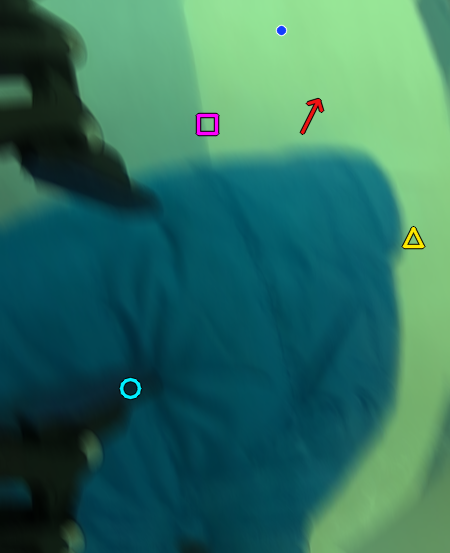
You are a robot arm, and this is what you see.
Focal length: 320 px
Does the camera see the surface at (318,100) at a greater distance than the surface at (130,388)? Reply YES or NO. YES
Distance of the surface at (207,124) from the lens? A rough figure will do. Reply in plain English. It's about 8 inches away.
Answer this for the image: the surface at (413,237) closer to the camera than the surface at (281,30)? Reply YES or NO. NO
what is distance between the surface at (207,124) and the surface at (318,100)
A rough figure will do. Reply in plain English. 4 inches
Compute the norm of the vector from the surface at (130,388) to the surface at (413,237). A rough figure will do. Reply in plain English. Somewhere around 12 inches.
